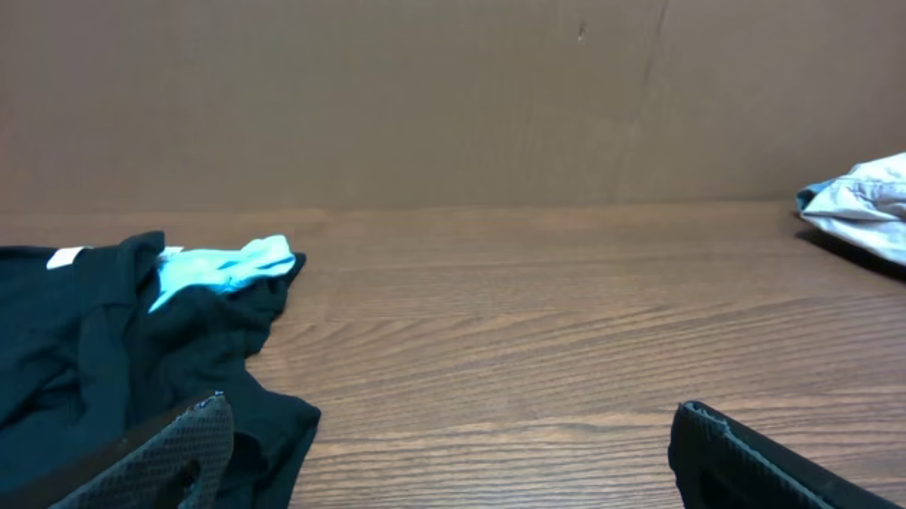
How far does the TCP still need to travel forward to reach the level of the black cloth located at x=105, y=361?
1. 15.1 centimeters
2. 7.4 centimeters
1
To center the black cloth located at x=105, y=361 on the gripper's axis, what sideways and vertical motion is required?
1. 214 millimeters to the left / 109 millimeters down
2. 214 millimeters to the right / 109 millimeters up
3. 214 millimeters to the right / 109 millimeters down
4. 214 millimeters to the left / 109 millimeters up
1
